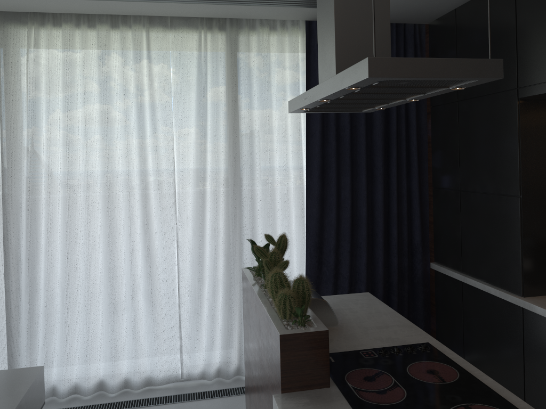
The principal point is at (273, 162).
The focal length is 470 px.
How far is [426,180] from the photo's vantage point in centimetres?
360

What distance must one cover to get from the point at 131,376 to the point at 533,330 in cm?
254

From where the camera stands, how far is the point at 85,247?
3.16 m

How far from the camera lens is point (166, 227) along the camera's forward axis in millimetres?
3263

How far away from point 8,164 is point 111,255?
89 cm

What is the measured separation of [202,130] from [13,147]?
1.23m

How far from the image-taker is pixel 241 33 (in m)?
3.39

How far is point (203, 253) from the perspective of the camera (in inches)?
129

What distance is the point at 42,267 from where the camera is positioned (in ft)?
10.3

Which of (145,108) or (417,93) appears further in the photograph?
(145,108)

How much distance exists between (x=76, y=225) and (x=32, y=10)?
4.64ft

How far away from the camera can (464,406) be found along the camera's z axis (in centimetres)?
150

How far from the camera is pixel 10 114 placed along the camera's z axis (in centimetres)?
306

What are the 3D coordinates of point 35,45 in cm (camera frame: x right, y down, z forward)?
(-154, -77, 307)

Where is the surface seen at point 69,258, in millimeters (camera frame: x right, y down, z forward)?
(-1345, 632, 3115)

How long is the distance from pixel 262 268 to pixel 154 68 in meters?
1.65

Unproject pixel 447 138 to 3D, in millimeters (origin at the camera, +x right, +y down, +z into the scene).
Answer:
(1223, -167, 3308)

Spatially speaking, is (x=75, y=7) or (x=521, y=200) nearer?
(x=521, y=200)

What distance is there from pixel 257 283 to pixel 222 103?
1.51 metres

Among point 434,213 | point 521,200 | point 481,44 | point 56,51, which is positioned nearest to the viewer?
point 521,200

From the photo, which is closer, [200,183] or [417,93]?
[417,93]

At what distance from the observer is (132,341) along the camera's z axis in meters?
3.22

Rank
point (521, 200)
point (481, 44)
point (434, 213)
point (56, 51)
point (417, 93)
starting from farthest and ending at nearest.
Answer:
point (434, 213) > point (56, 51) > point (481, 44) > point (521, 200) > point (417, 93)
